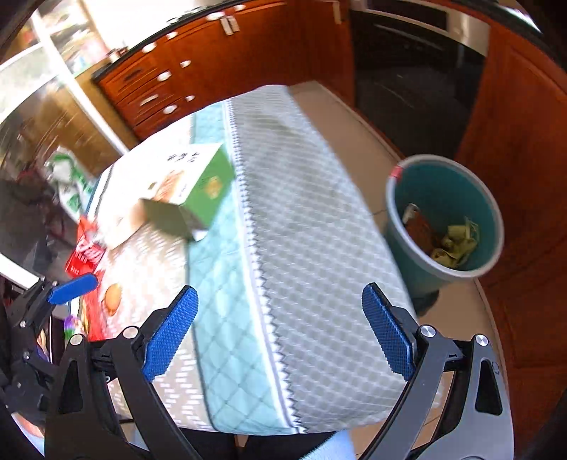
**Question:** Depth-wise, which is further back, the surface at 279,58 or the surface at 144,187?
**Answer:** the surface at 279,58

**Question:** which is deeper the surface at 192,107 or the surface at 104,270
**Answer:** the surface at 192,107

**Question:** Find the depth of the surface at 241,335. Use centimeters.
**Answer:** 19.8 cm

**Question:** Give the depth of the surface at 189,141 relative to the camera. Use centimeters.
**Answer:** 39.1 cm

